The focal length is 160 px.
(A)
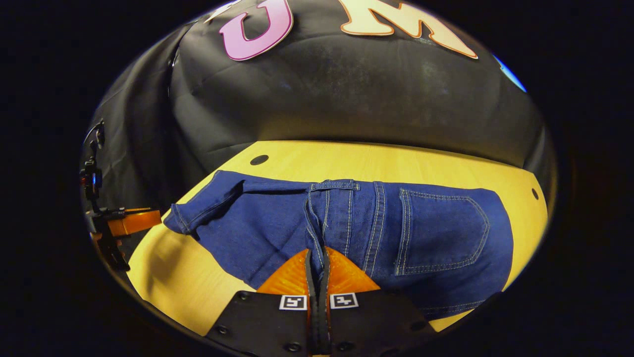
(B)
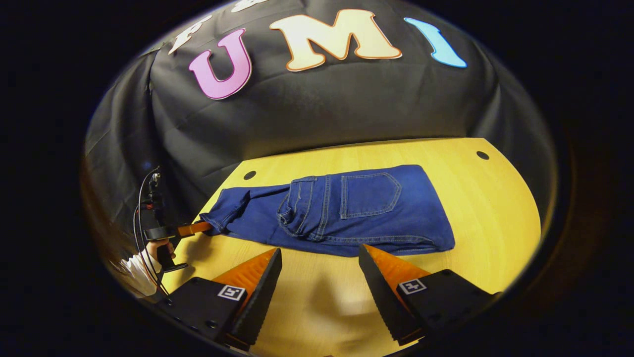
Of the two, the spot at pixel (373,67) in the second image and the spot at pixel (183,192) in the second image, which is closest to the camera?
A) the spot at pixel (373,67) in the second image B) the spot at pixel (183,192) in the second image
A)
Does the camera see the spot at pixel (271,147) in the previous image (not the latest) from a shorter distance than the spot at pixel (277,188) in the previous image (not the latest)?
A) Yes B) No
B)
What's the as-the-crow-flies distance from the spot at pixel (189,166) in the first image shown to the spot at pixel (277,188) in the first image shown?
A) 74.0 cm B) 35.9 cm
A)
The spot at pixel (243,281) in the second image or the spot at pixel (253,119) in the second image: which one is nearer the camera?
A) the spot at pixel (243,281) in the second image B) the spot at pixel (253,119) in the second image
A)
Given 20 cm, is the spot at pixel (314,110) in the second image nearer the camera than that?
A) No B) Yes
A)
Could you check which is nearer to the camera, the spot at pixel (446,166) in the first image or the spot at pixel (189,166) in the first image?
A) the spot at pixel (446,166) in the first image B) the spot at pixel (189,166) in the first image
A)
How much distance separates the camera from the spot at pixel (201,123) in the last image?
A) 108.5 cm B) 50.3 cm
B)
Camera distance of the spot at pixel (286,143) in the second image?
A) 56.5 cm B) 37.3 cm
A)
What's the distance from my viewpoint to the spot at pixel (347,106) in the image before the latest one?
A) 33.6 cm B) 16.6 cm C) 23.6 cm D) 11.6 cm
A)
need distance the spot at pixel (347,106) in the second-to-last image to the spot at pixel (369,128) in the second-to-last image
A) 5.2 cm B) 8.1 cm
B)
